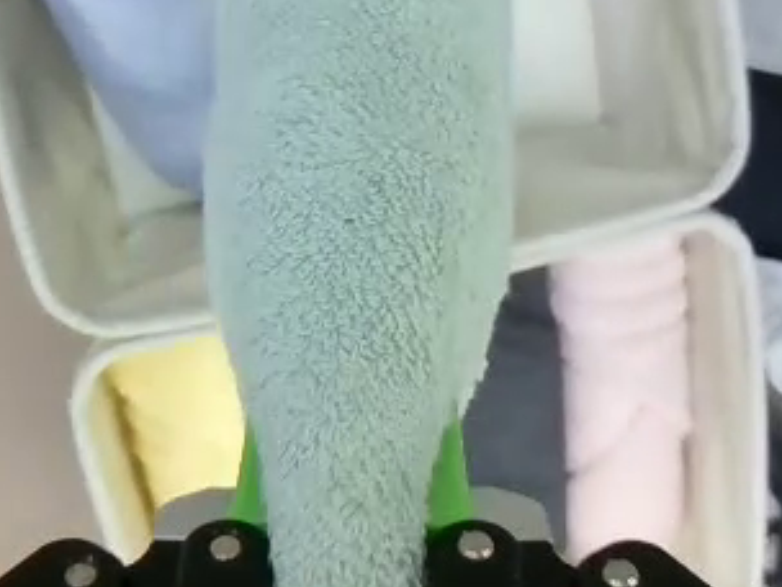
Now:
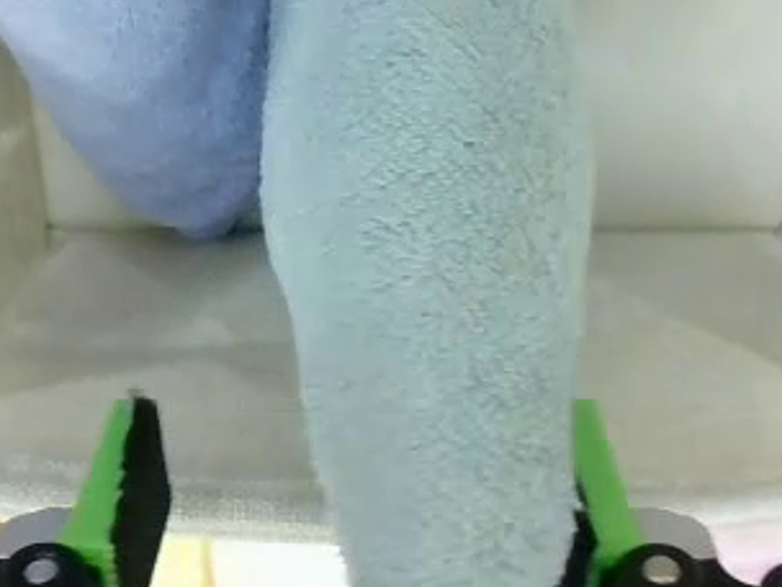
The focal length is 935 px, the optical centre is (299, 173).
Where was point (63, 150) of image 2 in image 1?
[124, 164]
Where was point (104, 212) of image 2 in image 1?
[160, 199]
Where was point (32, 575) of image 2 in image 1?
on the gripper
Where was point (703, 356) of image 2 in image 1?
[558, 177]
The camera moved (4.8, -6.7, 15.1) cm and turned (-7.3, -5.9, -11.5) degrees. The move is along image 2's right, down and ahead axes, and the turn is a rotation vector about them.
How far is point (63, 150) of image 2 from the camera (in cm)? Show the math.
Match in image 1: (124, 164)
Lens distortion: small
Corrected for the turn = (124, 164) rotated by (7.3, 5.9, 11.5) degrees = (237, 20)
Parallax in x = 237 - 63 = 174 px
Pixels from centre = 237 - 299 = -62 px
Depth = (focal length * move right - pixels from centre * move ahead) / parallax = (935 * 4.8 - (-62) * 15.1) / 174 = (4488 - (-936.2)) / 174 = 5424.2 / 174 = 31.2 cm
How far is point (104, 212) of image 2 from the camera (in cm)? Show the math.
Match in image 1: (160, 199)
Lens distortion: small
Corrected for the turn = (160, 199) rotated by (7.3, 5.9, 11.5) degrees = (266, 62)
Parallax in x = 266 - 104 = 162 px
Pixels from centre = 266 - 299 = -33 px
Depth = (focal length * move right - pixels from centre * move ahead) / parallax = (935 * 4.8 - (-33) * 15.1) / 162 = (4488 - (-498.3)) / 162 = 4986.3 / 162 = 30.8 cm
